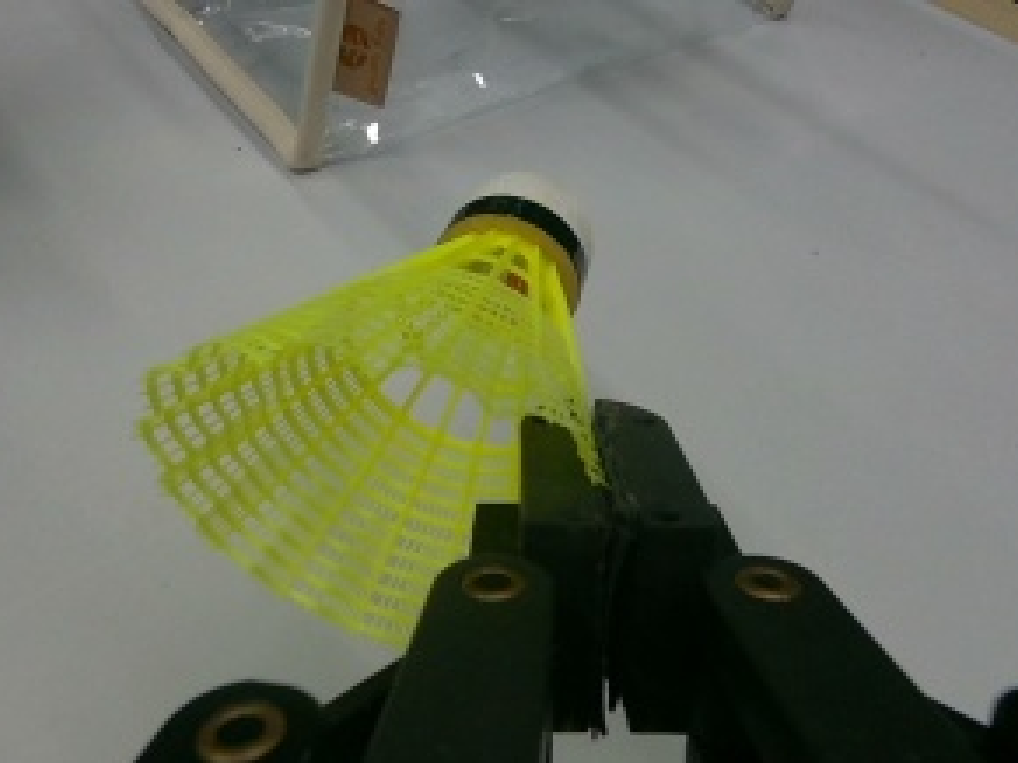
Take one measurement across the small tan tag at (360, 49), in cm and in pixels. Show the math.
Real span ≈ 1.8 cm
Opposite edges: (339, 46), (395, 55)
Span in pixels = sqrt((395 - 339)^2 + (55 - 46)^2) = 57 px
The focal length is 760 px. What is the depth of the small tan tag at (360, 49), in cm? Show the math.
Distance = focal length * real span / span in pixels = 760 * 1.8 / 57 = 24.0 cm
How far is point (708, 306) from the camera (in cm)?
23.5
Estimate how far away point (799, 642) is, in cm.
6.3
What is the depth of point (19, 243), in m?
0.234
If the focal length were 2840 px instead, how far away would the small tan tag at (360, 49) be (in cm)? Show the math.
Distance = focal length * real span / span in pixels = 2840 * 1.8 / 57 = 89.7 cm
